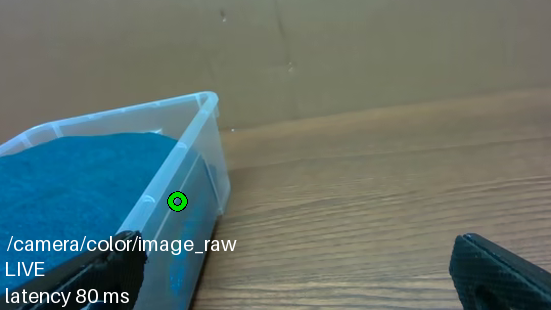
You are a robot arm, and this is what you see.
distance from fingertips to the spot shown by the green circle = 21.5 centimetres
